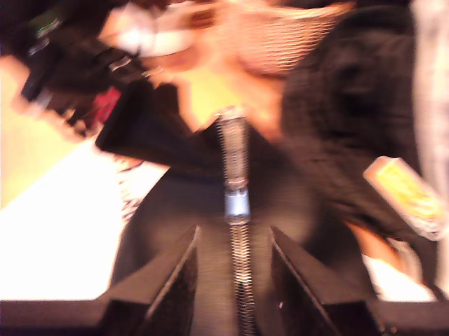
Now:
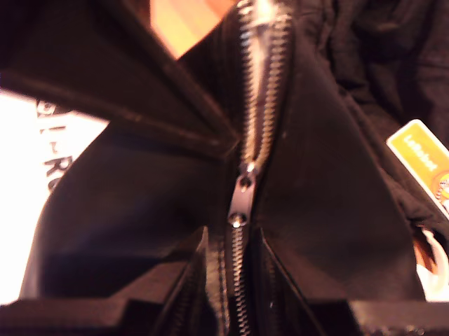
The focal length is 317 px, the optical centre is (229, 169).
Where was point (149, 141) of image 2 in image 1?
[181, 163]
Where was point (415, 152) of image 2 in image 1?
[395, 183]
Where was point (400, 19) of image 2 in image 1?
[371, 84]
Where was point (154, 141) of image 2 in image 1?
[183, 163]
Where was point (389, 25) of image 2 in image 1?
[364, 89]
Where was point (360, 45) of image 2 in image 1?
[346, 105]
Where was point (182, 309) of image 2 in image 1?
on the gripper
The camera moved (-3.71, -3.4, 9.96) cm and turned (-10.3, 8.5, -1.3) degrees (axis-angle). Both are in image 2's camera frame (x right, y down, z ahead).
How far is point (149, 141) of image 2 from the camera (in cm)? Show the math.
In image 1: (181, 163)
Lens distortion: small
With the camera's turn undone = (181, 163) rotated by (10.3, -8.5, 1.3) degrees = (131, 102)
Shift in y = 102 − 141 = -39 px
Pixels from centre = 102 − 169 = -67 px
Depth = (focal length × move down − pixels from centre × move ahead) ÷ shift = (317 × (-3.4) − (-67) × 9.96) ÷ (-39) = (-1077.8 − (-667.32)) ÷ (-39) = -410.48 ÷ (-39) = 10.5 cm
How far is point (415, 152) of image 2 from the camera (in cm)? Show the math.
In image 1: (395, 183)
Lens distortion: small
With the camera's turn undone = (395, 183) rotated by (10.3, -8.5, 1.3) degrees = (340, 130)
Shift in x = 340 − 415 = -75 px
Pixels from centre = 340 − 229 = 111 px
Depth = (focal length × move right − pixels from centre × move ahead) ÷ shift = (317 × (-3.71) − 111 × 9.96) ÷ (-75) = (-1176.07 − 1105.56) ÷ (-75) = -2281.63 ÷ (-75) = 30.4 cm
